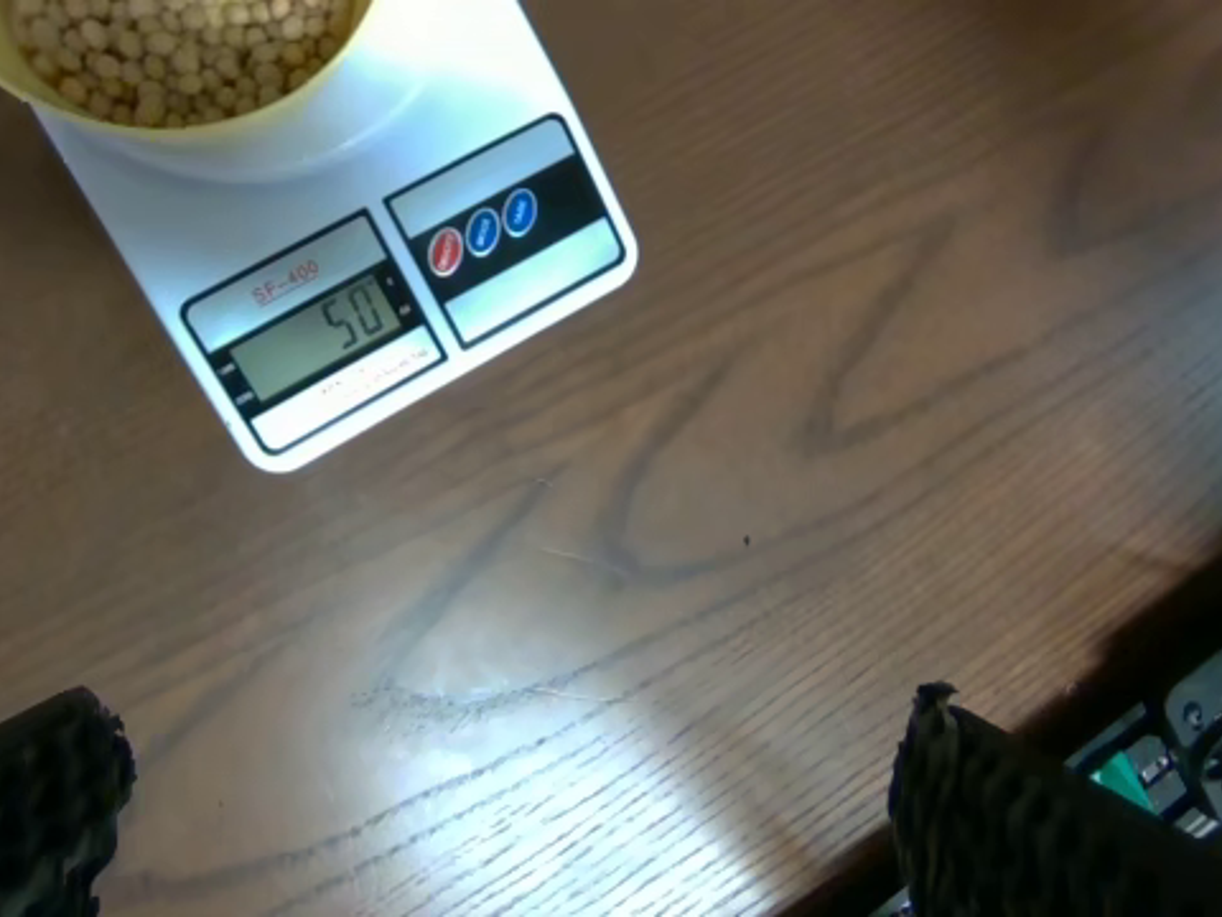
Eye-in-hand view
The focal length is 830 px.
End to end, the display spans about 2 inches.
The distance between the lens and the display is 11 inches.
